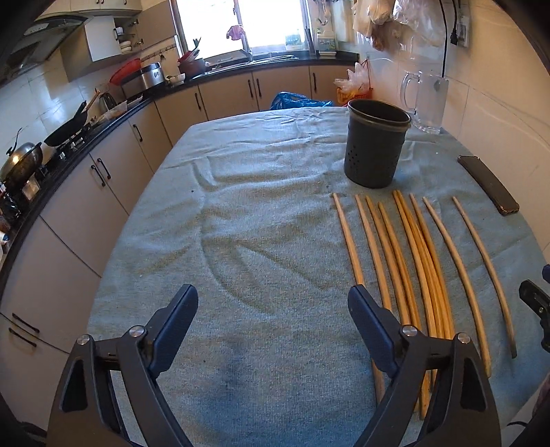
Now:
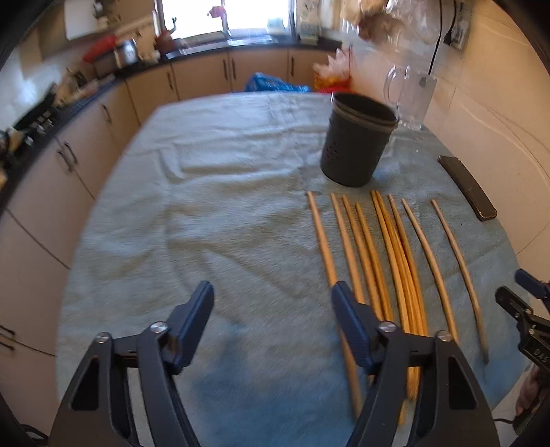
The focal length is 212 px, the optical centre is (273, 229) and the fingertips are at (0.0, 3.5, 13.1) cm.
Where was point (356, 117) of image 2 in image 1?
[371, 121]
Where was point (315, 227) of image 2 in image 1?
[341, 224]
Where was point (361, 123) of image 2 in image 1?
[375, 126]
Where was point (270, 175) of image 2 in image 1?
[297, 181]
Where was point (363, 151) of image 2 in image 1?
[381, 152]
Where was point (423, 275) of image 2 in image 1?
[446, 268]
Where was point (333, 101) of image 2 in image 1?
[350, 108]
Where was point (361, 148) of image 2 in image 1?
[378, 150]
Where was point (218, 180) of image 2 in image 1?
[250, 186]
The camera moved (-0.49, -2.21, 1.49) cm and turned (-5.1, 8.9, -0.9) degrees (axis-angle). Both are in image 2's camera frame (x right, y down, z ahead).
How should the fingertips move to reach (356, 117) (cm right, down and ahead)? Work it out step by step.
In image 1: (371, 121)
Lens distortion: too large to triangulate
Depth: about 17.8 cm
Right of the camera: about 8.2 cm
Down from the camera: about -11.1 cm
From the fingertips = (right, down, depth) - fingertips = (8.2, -11.1, 17.8) - (0.0, 3.5, 13.1) = (8.2, -14.6, 4.7) cm
Is that point where the fingertips would close? no
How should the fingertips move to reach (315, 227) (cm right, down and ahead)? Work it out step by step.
In image 1: (341, 224)
Lens distortion: small
With the camera's turn undone = (341, 224) rotated by (5.1, -8.9, 0.9) degrees = (307, 206)
Shift in y = 206 - 227 = -21 px
Pixels from centre = 206 - 229 = -23 px
Depth = (focal length * move down - pixels from centre * move ahead) / shift = (212 * (-2.21) - (-23) * 1.49) / (-21) = (-468.52 - (-34.27)) / (-21) = -434.25 / (-21) = 20.7 cm
Right of the camera = (x - centre x) * depth / focal length = (315 - 273) * 20.7 / 212 = 4.1 cm
Down from the camera = (y - centre y) * depth / focal length = (227 - 229) * 20.7 / 212 = -0.2 cm
From the fingertips = (right, down, depth) - fingertips = (4.1, -0.2, 20.7) - (0.0, 3.5, 13.1) = (4.1, -3.7, 7.6) cm
Is that point where the fingertips would close? no
